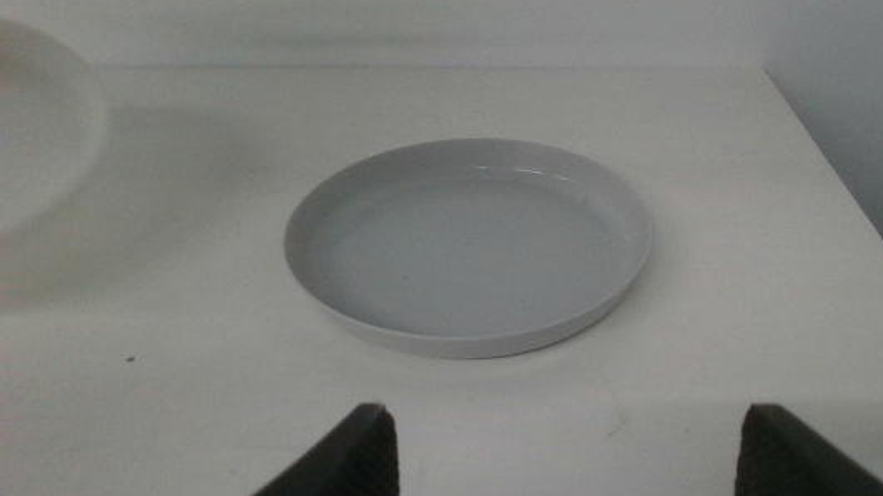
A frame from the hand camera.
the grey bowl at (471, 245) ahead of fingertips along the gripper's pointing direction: 284 mm
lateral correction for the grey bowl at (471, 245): left: 41 mm
